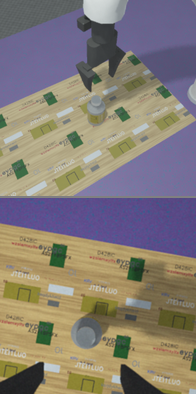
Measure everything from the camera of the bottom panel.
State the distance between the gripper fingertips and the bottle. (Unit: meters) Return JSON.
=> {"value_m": 0.094}
